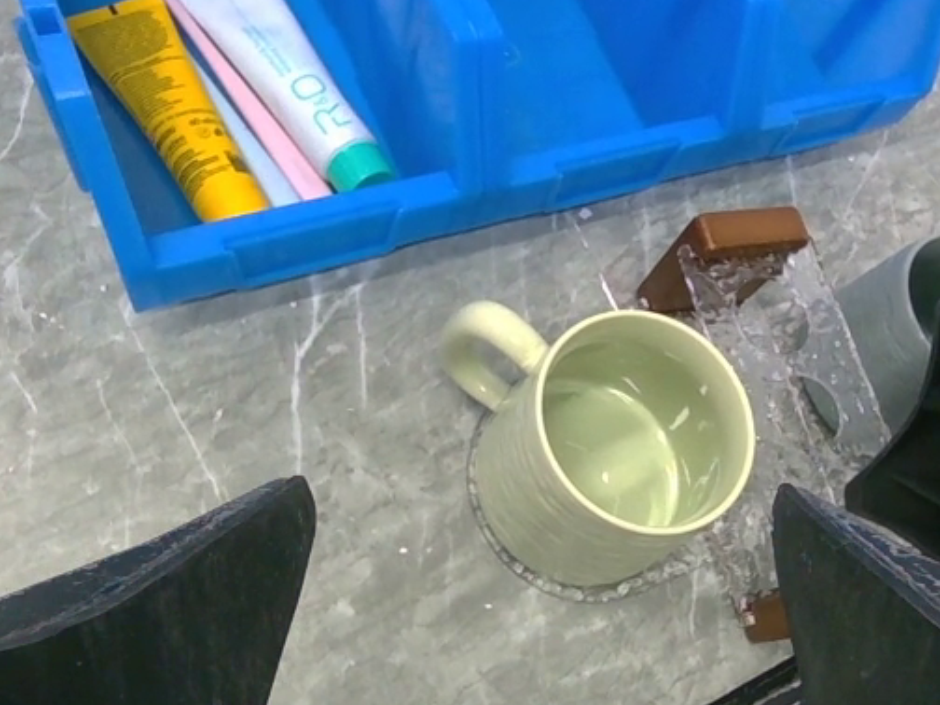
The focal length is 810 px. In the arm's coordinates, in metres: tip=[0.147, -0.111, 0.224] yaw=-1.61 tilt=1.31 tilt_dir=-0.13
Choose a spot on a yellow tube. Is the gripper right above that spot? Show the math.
Yellow tube: at (127, 36)
Going straight down, the gripper lands at: (389, 640)
Error right in the image ≈ -0.153 m
Error up in the image ≈ 0.265 m
Image right, in the arm's axes = (cos(yaw), sin(yaw)) = (cos(-1.61), sin(-1.61)) = (-0.039, -0.999)
Image up, in the arm's axes = (-sin(yaw), cos(yaw)) = (0.999, -0.039)
Move = error right * image right + error up * image up = -0.153 * (-0.039, -0.999) + 0.265 * (0.999, -0.039) = (0.271, 0.143) m
New position = tip + move = (0.147, -0.111) + (0.271, 0.143) = (0.418, 0.032) m
Length of the move = sqrt(0.271^2 + 0.143^2) = 0.306 m
Lined up (within 0.02 m)? 0.306 >= 0.02, so no
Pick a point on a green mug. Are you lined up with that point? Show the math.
Green mug: at (616, 452)
Going straight down, the gripper lands at: (389, 640)
Error right in the image ≈ 0.098 m
Error up in the image ≈ 0.093 m
Image right, in the arm's axes = (cos(yaw), sin(yaw)) = (cos(-1.61), sin(-1.61)) = (-0.039, -0.999)
Image up, in the arm's axes = (-sin(yaw), cos(yaw)) = (0.999, -0.039)
Move = error right * image right + error up * image up = 0.098 * (-0.039, -0.999) + 0.093 * (0.999, -0.039) = (0.089, -0.102) m
New position = tip + move = (0.147, -0.111) + (0.089, -0.102) = (0.236, -0.213) m
Length of the move = sqrt(0.089^2 + (-0.102)^2) = 0.135 m
Lined up (within 0.02 m)? 0.135 >= 0.02, so no
